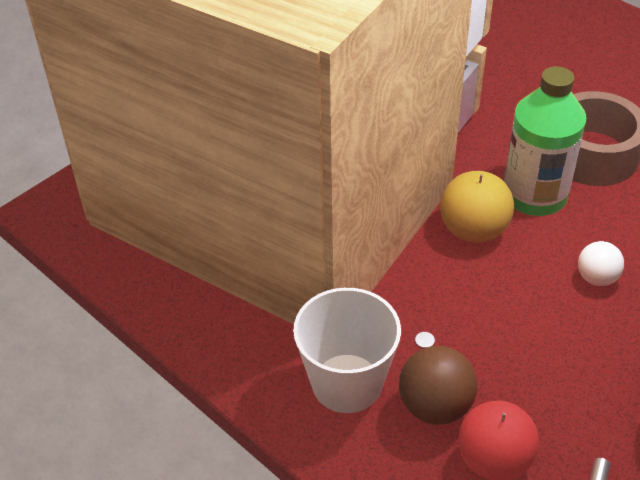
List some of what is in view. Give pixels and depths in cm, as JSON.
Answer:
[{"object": "cup", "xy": [347, 344], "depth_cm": 89.5}]

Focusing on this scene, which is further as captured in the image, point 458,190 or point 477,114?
point 477,114

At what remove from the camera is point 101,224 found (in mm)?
1013

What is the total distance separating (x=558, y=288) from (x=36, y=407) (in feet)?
4.27

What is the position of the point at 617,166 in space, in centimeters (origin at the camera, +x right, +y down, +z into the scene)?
(31.1, -7.7, 103.2)

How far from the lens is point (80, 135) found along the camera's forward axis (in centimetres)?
92.2

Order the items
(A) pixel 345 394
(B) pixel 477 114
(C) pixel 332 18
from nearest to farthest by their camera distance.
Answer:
(C) pixel 332 18 → (A) pixel 345 394 → (B) pixel 477 114

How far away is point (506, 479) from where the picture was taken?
794 mm

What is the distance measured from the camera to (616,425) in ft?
2.79

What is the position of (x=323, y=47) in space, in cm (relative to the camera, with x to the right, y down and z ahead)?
(0.2, -13.4, 68.4)

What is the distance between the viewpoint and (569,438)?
843mm

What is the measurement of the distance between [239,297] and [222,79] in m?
0.27

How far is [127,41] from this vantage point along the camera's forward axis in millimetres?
789

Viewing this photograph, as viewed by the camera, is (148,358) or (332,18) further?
(148,358)

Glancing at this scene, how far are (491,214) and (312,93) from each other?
12.16 inches

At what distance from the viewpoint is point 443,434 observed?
84.8 cm

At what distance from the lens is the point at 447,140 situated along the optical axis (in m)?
0.98

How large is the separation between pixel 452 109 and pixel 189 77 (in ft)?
0.96
